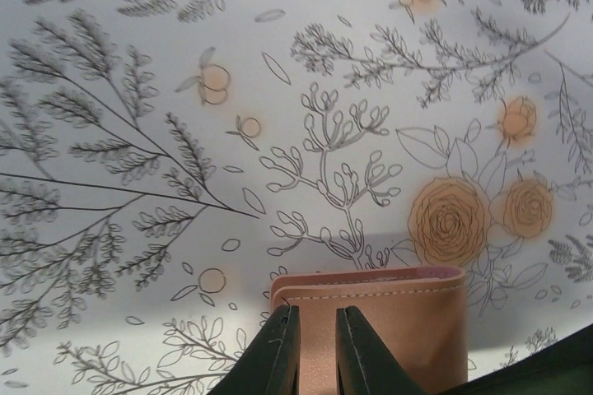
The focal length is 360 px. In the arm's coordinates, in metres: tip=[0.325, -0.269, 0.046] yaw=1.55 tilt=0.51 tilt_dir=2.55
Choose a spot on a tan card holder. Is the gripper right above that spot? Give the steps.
Tan card holder: pixel (409, 299)
Where the gripper would land: (304, 306)
Gap right in the image ≈ 0.036 m
Gap up in the image ≈ -0.001 m
Image right, in the arm's axes = (cos(yaw), sin(yaw)) = (cos(1.55), sin(1.55)) = (0.021, 1.000)
Image up, in the arm's axes = (-sin(yaw), cos(yaw)) = (-1.000, 0.021)
Move = gap right · image right + gap up · image up = 0.036 · (0.021, 1.000) + (-0.001) · (-1.000, 0.021) = (0.002, 0.036) m
Goal = tip + move = (0.325, -0.269) + (0.002, 0.036) = (0.327, -0.233) m
Length of the move = √(0.002² + 0.036²) = 0.036 m
Lined up (within 0.02 m)? 0.036 ≥ 0.02, so no
